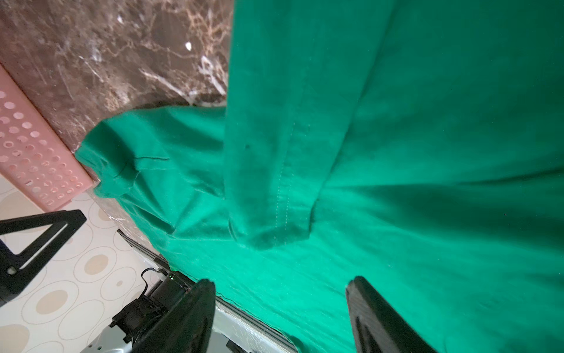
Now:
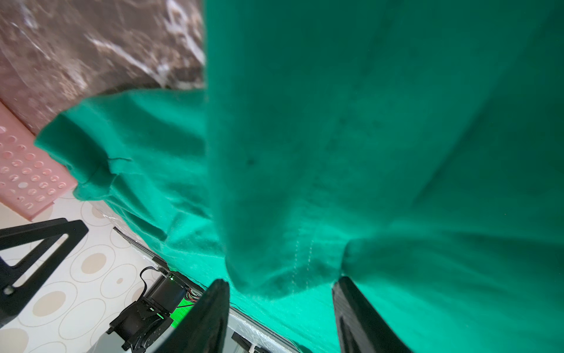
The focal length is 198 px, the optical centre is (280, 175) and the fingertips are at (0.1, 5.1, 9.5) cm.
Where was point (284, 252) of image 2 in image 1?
[268, 213]
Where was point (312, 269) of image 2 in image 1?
[288, 229]
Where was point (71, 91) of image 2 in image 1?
[114, 104]
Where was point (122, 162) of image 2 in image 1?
[147, 160]
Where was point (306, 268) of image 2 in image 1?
[284, 228]
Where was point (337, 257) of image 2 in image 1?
[305, 221]
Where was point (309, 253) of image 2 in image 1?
[286, 216]
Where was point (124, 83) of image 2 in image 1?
[161, 101]
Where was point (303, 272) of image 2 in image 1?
[281, 231]
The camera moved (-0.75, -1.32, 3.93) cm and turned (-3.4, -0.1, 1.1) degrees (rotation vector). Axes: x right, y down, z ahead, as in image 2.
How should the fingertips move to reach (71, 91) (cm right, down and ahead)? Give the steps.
Match in image 1: (114, 104)
Lens distortion: small
Without the rotation = (114, 104) rotated by (3.4, 0.1, -1.1) degrees = (109, 94)
Shift in x = 109 − 71 = 38 px
Pixels from centre = 109 − 280 = -171 px
Depth = (focal length × move right − pixels from centre × move ahead) / shift = (198 × (-0.75) − (-171) × 3.93) / 38 = (-148.5 − (-672.03)) / 38 = 523.53 / 38 = 13.8 cm
Right of the camera ≈ -14.7 cm
Down from the camera ≈ -5.5 cm
Offset = (right, down, depth) − fingertips = (-14.7, -5.5, 13.8) − (0.1, 5.1, 9.5) = (-14.8, -10.6, 4.3) cm
Is that point where the fingertips would close? no
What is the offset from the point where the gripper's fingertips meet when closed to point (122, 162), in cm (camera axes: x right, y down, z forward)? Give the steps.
Match in image 1: (147, 160)
Lens distortion: small
Without the rotation = (147, 160) rotated by (3.4, 0.1, -1.1) degrees = (146, 151)
Shift in x = 146 − 122 = 24 px
Pixels from centre = 146 − 280 = -134 px
Depth = (focal length × move right − pixels from centre × move ahead) / shift = (198 × (-0.75) − (-134) × 3.93) / 24 = (-148.5 − (-526.62)) / 24 = 378.12 / 24 = 15.8 cm
Right of the camera = (x − centre x) × depth / focal length = (122 − 280) × 15.8 / 198 = -12.6 cm
Down from the camera = (y − centre y) × depth / focal length = (162 − 175) × 15.8 / 198 = -1.0 cm
Offset = (right, down, depth) − fingertips = (-12.6, -1.0, 15.8) − (0.1, 5.1, 9.5) = (-12.7, -6.1, 6.3) cm
Is that point where the fingertips would close? no
